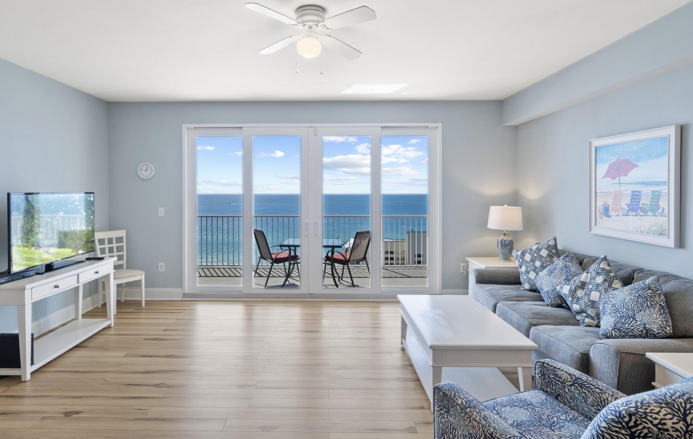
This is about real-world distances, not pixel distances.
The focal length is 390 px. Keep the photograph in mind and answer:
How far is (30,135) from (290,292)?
319 centimetres

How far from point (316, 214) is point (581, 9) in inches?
136

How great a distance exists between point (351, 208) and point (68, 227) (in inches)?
122

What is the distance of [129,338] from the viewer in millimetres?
3701

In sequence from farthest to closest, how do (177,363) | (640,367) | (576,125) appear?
(576,125) > (177,363) > (640,367)

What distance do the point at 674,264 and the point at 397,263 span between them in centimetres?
424

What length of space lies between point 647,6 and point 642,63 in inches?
18.0

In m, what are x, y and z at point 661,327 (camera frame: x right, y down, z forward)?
(1.82, 0.63, 2.27)

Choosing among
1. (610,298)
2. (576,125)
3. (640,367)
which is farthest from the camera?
(576,125)

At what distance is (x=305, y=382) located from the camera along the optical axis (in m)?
2.79

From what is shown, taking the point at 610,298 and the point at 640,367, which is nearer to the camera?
the point at 640,367

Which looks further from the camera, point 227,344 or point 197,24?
point 227,344

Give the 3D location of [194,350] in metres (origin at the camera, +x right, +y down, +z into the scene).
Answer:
(-1.32, 1.13, 3.40)

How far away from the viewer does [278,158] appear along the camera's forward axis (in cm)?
511

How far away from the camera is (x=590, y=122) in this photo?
3629mm

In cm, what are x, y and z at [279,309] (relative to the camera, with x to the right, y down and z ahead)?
(-79, 106, 466)

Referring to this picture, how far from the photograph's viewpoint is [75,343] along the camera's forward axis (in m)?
3.39

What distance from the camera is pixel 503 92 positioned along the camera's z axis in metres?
4.62

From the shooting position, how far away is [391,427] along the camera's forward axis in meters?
2.25

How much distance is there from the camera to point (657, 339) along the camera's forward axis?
7.36 ft

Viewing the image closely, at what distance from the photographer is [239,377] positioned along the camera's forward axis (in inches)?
114

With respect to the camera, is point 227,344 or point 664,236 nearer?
point 664,236

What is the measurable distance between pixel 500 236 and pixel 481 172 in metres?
0.87
